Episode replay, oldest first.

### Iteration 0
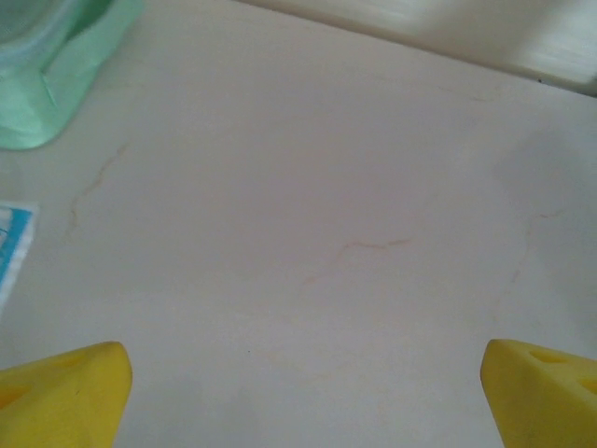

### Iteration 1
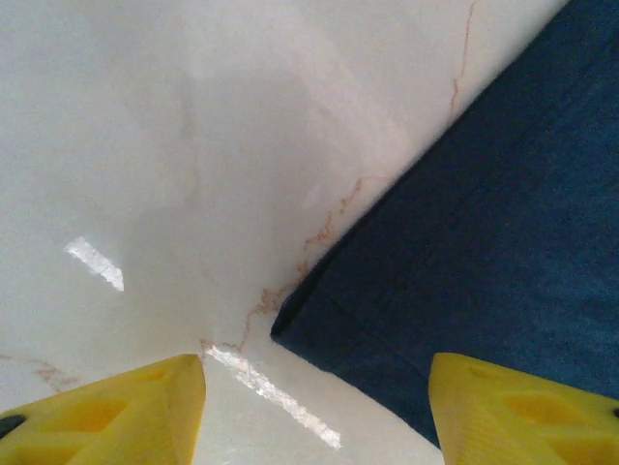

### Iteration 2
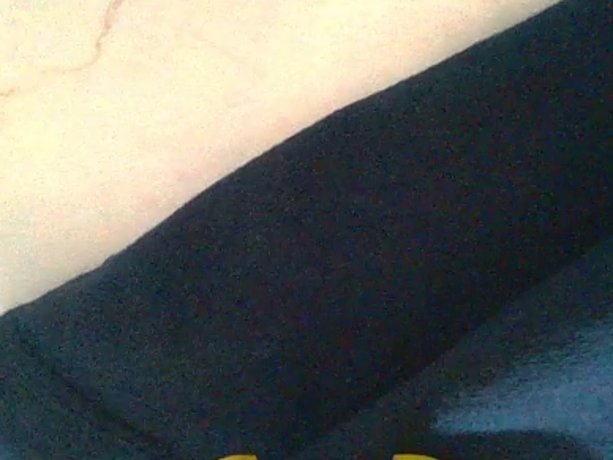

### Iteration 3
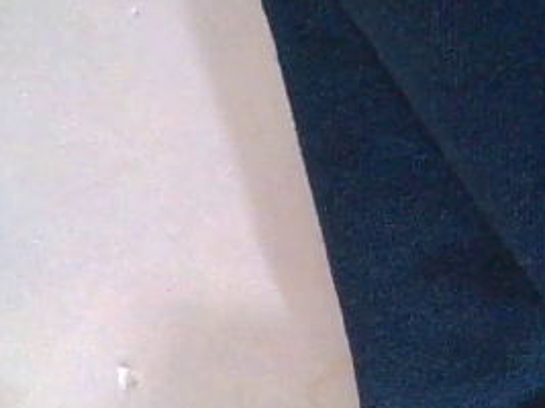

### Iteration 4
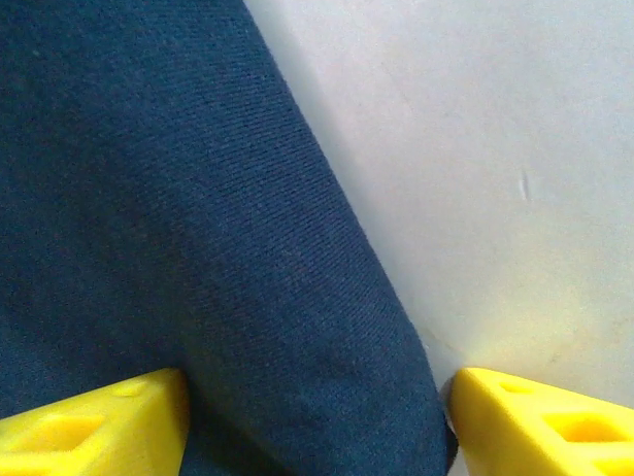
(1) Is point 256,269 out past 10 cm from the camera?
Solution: no
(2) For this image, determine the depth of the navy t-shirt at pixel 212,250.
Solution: 7.1 cm
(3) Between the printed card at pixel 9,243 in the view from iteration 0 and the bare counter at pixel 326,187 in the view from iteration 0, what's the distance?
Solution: 25.1 cm
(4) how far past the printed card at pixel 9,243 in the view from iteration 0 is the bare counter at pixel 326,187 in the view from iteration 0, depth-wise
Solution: 9.9 cm
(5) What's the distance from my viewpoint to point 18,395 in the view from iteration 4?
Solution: 11.9 cm
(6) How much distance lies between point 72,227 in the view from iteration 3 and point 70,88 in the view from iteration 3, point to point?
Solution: 2.6 cm
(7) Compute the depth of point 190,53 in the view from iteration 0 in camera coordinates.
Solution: 37.0 cm
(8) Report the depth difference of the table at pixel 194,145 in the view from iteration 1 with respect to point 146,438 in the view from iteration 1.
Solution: 2.3 cm
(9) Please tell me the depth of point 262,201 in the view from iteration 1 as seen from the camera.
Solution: 9.4 cm
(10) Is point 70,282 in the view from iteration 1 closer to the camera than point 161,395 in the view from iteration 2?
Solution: yes
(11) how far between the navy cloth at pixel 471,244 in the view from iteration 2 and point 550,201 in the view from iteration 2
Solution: 1.4 cm
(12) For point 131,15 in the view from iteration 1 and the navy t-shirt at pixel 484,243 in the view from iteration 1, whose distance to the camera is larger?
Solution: the navy t-shirt at pixel 484,243 in the view from iteration 1
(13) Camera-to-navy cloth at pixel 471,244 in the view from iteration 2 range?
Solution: 10.1 cm
